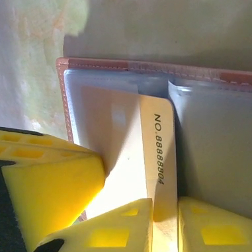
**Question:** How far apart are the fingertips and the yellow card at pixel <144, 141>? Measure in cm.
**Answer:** approx. 2.6 cm

